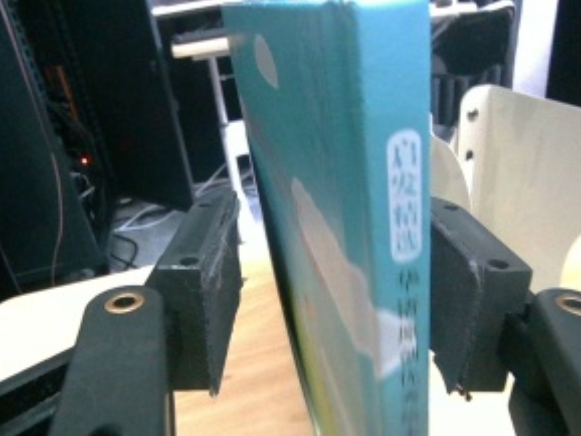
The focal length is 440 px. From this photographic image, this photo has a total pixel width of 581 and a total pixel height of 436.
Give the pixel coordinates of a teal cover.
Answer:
(340,224)

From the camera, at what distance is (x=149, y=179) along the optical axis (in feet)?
5.921

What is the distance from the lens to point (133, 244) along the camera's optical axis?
5.937ft

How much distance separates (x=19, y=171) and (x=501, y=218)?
4.398 ft

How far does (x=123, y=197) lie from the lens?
2.030 metres

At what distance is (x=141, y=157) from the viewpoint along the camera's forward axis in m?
1.764

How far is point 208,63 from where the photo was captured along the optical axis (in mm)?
1723

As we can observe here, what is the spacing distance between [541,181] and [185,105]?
180.7 cm

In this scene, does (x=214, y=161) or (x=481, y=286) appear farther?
(x=214, y=161)

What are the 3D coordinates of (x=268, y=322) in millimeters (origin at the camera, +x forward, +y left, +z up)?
(387, 20, -92)

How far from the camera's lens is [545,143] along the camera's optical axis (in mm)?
308

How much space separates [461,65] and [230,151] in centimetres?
106.8

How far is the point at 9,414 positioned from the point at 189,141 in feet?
6.673

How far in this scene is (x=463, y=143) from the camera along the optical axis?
0.371 meters

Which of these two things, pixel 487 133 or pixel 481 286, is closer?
pixel 481 286

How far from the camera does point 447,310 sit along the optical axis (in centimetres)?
8.5

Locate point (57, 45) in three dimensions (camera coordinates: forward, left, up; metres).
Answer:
(1.695, 0.920, 0.683)

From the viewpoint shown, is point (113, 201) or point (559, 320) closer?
point (559, 320)
